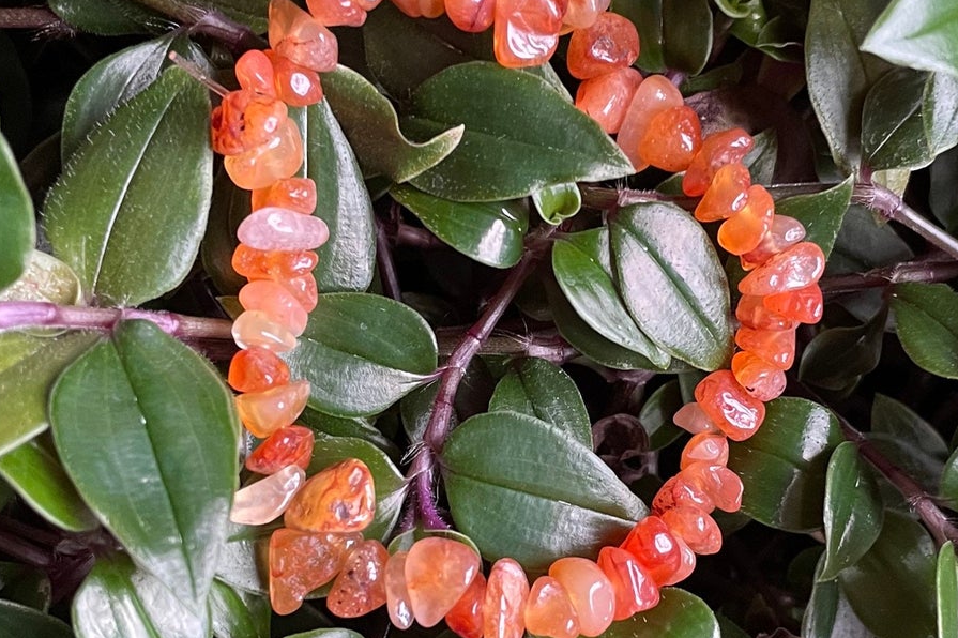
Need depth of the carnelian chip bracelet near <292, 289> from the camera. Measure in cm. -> It's 17.5 cm away.
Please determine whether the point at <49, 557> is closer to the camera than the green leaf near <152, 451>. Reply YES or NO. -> NO.
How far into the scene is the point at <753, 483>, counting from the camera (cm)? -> Depth: 19.9 cm.
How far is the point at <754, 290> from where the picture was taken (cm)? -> It's roughly 19.2 cm from the lens.
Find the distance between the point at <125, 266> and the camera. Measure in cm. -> About 17.0 cm from the camera.
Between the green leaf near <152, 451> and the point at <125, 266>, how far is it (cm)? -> About 2.1 cm apart.
